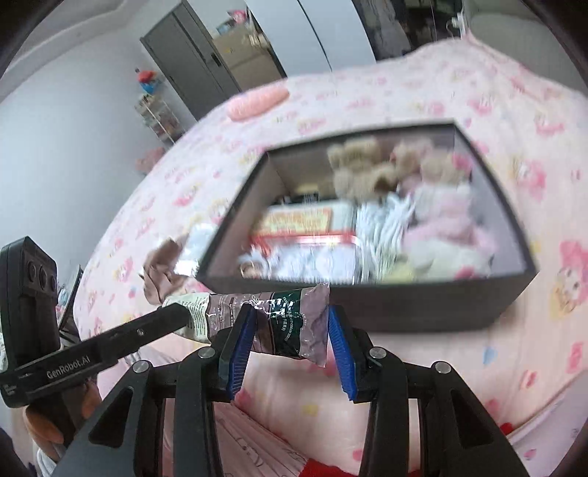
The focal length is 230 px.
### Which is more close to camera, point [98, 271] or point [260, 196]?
point [260, 196]

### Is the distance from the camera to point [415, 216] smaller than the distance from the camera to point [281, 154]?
yes

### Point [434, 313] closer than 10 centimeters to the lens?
no

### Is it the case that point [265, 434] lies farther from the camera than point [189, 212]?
no

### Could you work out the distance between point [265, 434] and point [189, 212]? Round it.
approx. 50 centimeters

